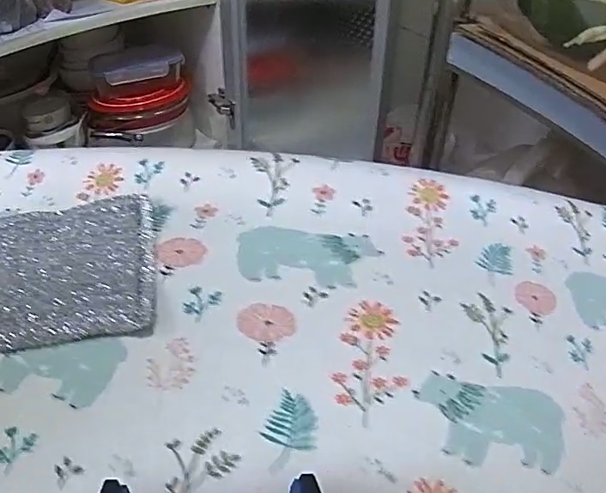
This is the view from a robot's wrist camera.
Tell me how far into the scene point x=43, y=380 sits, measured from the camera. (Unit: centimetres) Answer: Point x=43, y=380 is at a depth of 18.1 cm.
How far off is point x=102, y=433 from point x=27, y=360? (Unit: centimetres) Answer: Going straight from point x=27, y=360 to point x=102, y=433 covers 4.9 cm.
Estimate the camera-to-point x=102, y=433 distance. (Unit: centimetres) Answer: In this image, the depth of point x=102, y=433 is roughly 16.7 cm.
